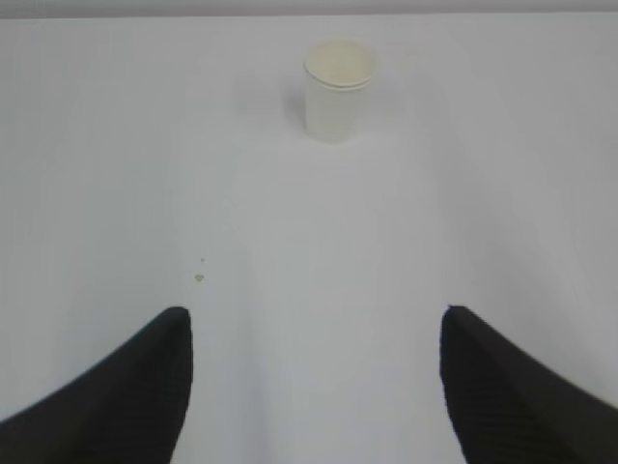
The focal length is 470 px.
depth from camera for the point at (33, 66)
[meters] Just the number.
0.545
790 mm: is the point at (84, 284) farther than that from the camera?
nope
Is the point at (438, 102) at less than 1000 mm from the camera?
yep
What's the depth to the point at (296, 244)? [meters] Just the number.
0.432
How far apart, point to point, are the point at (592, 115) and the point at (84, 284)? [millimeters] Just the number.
581
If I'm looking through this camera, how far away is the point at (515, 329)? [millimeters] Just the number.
398
